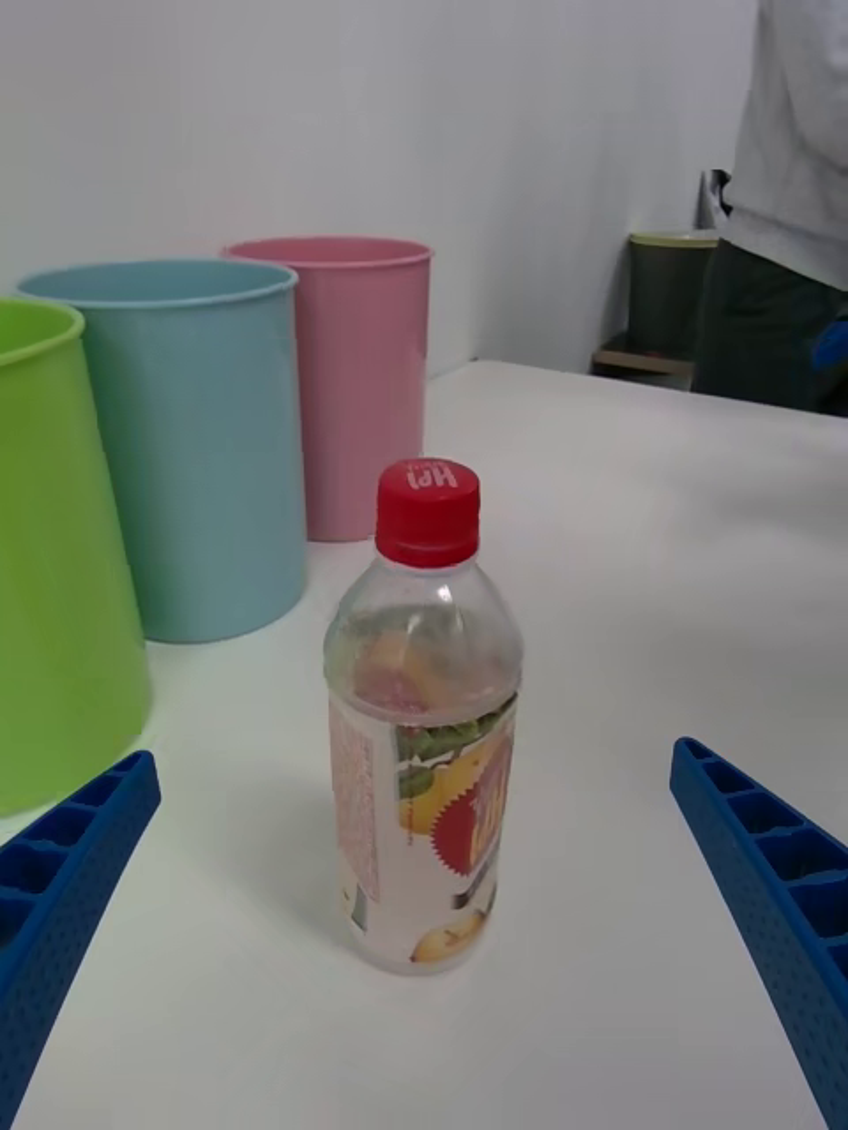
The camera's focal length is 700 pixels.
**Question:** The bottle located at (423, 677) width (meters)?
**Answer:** 0.061 meters

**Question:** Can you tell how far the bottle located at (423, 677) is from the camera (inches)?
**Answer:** 8.1 inches

